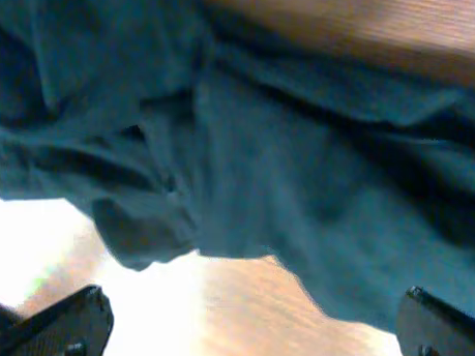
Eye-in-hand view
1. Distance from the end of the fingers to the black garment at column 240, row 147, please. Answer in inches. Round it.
3
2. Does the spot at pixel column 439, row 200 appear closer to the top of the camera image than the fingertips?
yes
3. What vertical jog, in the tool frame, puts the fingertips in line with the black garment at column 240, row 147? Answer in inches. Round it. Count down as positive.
-1
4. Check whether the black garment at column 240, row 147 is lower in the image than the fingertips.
no
